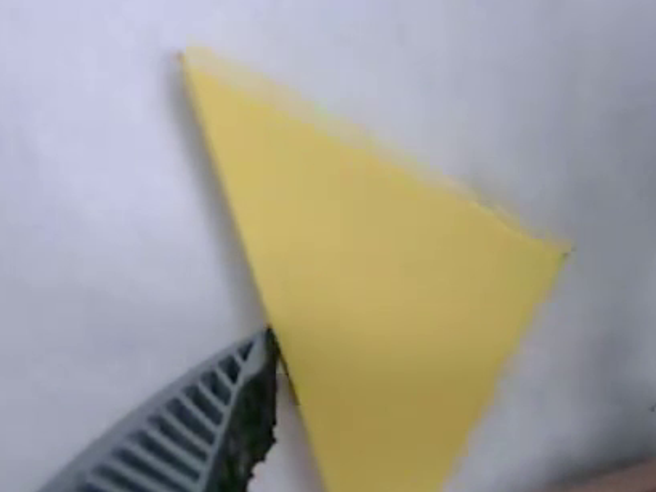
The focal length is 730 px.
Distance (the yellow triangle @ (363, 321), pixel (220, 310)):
26 millimetres
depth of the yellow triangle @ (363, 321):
129 millimetres
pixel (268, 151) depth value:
122 millimetres
